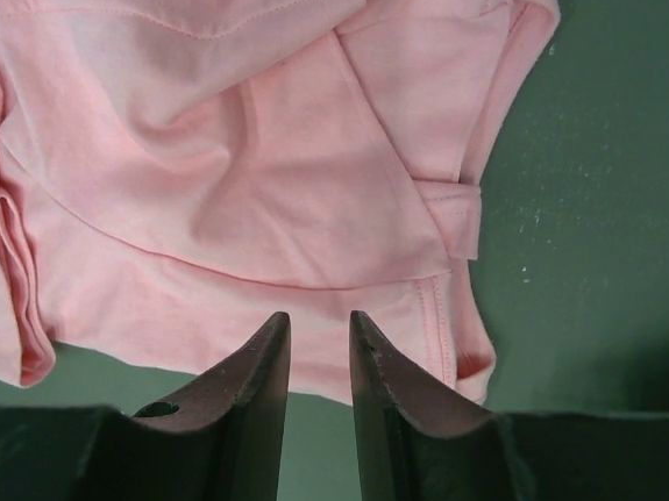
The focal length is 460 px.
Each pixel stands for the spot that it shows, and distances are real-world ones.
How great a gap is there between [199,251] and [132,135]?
0.05m

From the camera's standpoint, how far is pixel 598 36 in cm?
15.5

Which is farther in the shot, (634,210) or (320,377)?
(320,377)

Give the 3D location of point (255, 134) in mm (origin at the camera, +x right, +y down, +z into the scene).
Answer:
(-32, -46, 182)

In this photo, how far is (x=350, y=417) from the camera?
23.8 cm

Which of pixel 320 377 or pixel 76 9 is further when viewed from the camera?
pixel 320 377

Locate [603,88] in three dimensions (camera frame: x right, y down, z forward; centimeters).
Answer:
(9.5, -5.7, 16.1)

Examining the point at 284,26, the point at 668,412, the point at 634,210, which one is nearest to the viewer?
the point at 284,26

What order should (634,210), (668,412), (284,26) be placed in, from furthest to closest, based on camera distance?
(668,412), (634,210), (284,26)

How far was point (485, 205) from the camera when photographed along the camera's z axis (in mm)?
184

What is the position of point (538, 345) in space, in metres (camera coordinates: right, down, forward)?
(0.090, 0.042, 0.200)

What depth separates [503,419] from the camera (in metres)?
0.03

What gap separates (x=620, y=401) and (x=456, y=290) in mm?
94

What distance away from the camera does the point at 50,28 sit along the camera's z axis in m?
0.17

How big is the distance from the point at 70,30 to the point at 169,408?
0.16 meters

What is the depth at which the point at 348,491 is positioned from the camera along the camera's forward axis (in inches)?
10.15

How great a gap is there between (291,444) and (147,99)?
0.19m

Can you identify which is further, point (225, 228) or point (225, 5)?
point (225, 228)

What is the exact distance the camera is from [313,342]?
217 millimetres

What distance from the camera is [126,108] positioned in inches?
6.54

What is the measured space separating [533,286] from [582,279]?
0.062 feet

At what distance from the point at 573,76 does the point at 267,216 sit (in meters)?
0.12

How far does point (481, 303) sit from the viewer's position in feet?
0.65
